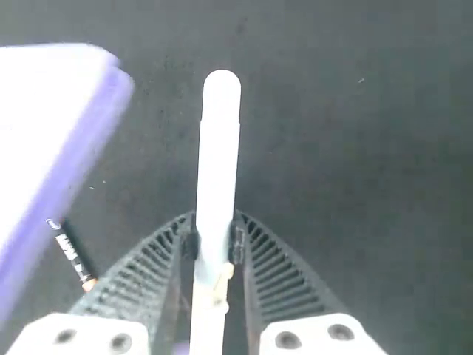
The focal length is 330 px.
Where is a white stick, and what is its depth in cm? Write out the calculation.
Pixel: (222, 89)
Edge pixels: (196, 212), (233, 213)
Apparent size = sqrt((233 - 196)^2 + (213 - 212)^2) = 37 px
Physical size: about 1.5 cm
Distance = focal length * physical size / apparent size = 330 * 1.5 / 37 = 13.4 cm
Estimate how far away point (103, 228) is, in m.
0.309
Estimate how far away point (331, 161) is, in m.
0.278
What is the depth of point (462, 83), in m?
0.265
